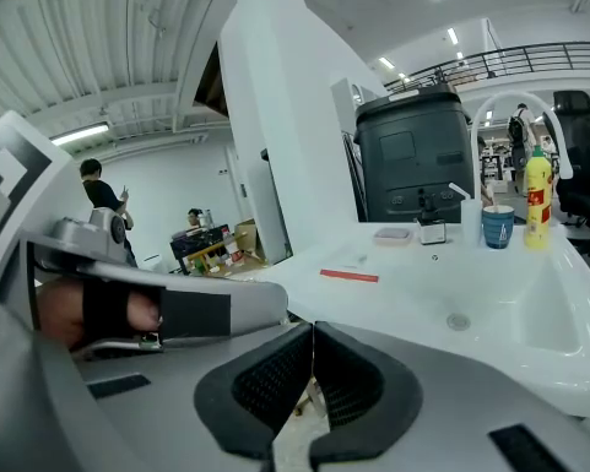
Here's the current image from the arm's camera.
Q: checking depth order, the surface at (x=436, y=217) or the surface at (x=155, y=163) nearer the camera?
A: The surface at (x=436, y=217)
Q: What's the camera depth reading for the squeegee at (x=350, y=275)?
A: Approximately 45.2 centimetres
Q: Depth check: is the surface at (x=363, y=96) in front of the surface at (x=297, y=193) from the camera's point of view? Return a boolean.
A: False
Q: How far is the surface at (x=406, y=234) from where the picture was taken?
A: Approximately 49.5 centimetres
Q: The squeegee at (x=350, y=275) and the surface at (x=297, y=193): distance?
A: Approximately 36.3 centimetres
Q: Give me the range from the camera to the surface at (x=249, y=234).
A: Approximately 172.7 centimetres
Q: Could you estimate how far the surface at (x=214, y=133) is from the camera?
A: Approximately 373.7 centimetres
